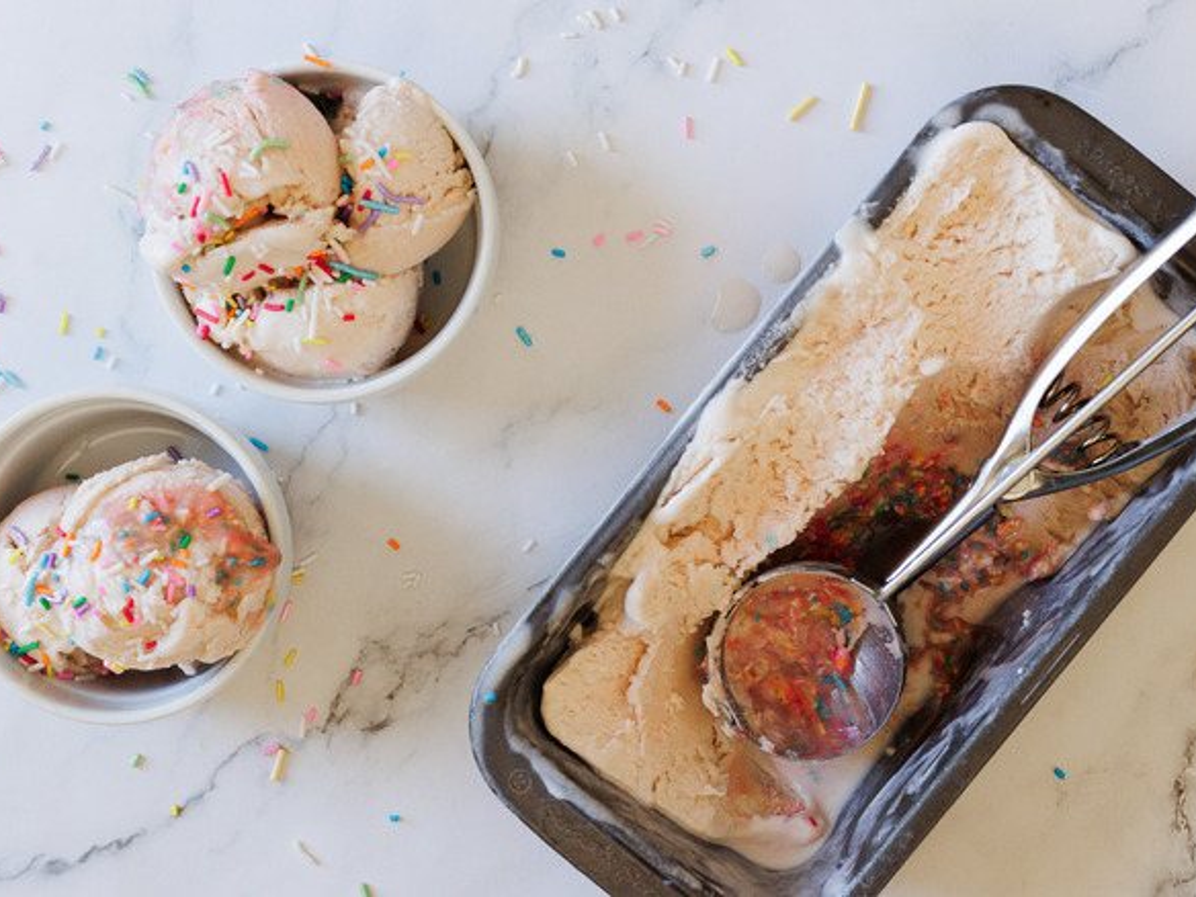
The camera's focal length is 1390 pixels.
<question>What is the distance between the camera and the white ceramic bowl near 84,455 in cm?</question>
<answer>around 40.2 cm</answer>
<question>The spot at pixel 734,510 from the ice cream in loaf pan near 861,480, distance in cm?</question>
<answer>around 4.0 cm</answer>
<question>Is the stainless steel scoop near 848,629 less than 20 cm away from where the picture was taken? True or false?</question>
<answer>false</answer>
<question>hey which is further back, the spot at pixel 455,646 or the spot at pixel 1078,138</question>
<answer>the spot at pixel 455,646</answer>
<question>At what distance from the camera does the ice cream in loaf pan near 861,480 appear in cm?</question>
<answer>around 38.0 cm</answer>
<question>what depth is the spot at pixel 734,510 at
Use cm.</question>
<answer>around 36.2 cm</answer>
